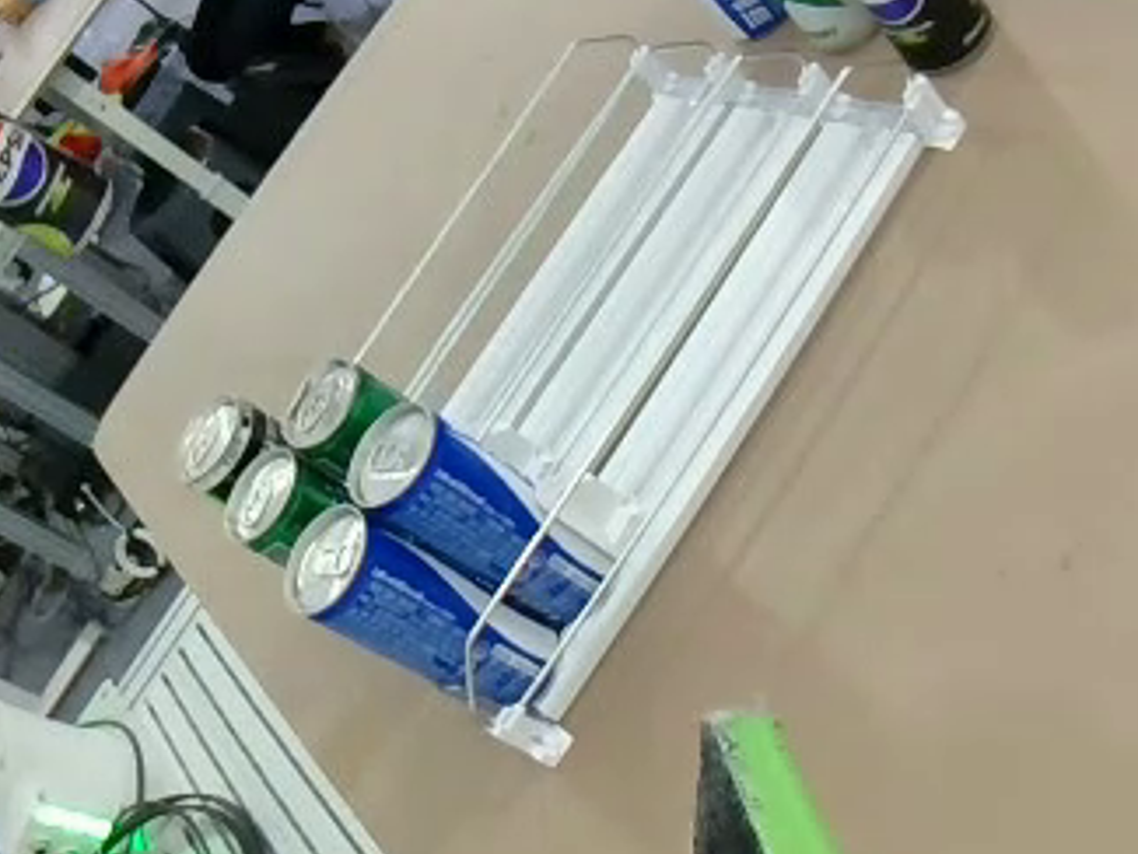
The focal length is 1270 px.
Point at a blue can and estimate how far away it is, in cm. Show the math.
Pixel: (362, 586)
Edge pixels: (389, 655), (443, 569)
Span in pixels = sqrt((443 - 389)^2 + (655 - 569)^2) = 102 px
True span ≈ 4.6 cm
Distance from the camera = focal length * true span / span in pixels = 1270 * 4.6 / 102 = 57.3 cm
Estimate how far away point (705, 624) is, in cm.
56.4
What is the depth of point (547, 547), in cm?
57.7
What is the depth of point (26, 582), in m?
3.373
